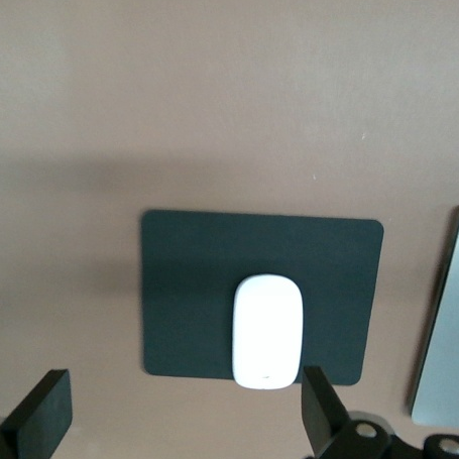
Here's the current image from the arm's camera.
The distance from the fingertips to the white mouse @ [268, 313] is 18 centimeters.
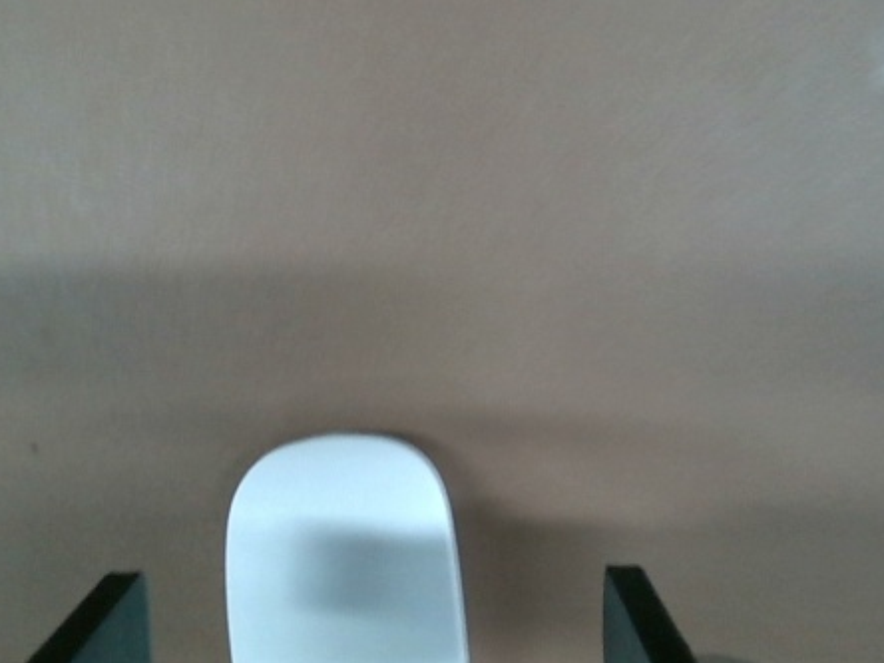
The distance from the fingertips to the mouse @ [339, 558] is 3 centimeters.
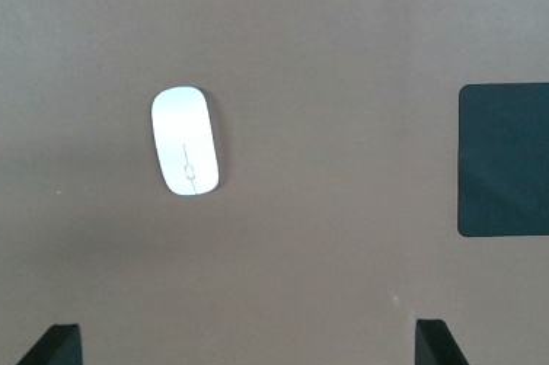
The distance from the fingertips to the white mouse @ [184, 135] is 43 centimeters.
